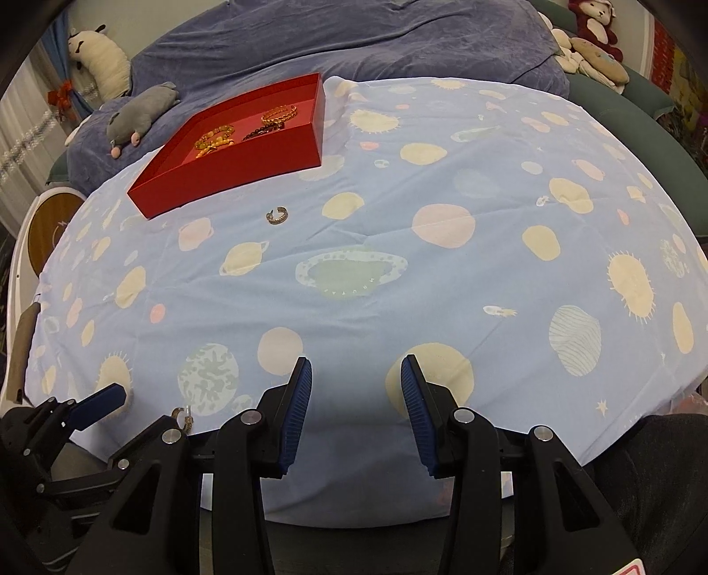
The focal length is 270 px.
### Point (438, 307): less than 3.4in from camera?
no

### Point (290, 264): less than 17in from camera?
yes

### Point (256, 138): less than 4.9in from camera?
no

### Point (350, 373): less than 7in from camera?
yes

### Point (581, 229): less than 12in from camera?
yes

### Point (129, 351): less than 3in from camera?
no

